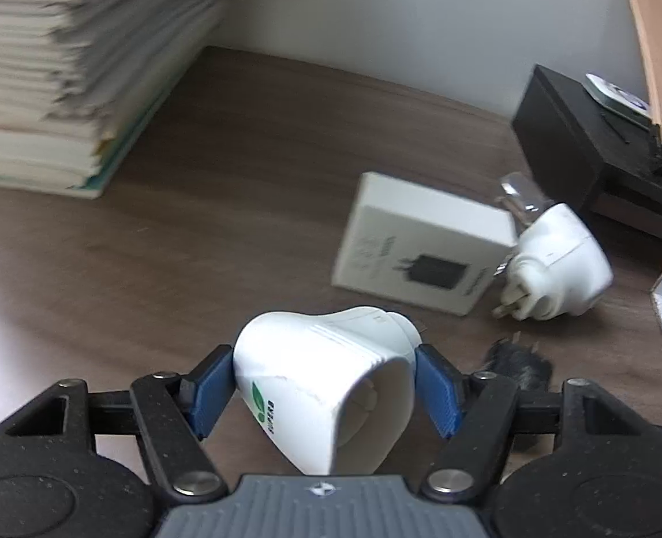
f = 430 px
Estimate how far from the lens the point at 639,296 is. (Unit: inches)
11 inches or so.
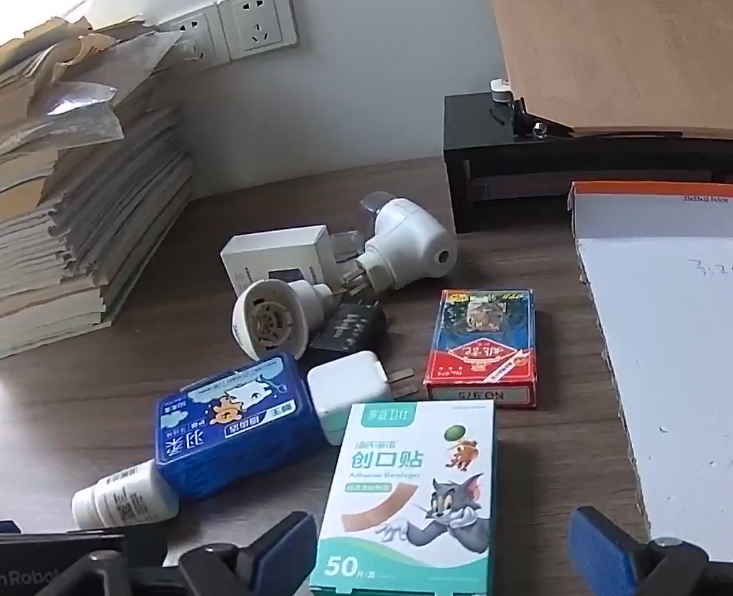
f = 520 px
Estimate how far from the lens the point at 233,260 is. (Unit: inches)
15 inches or so.
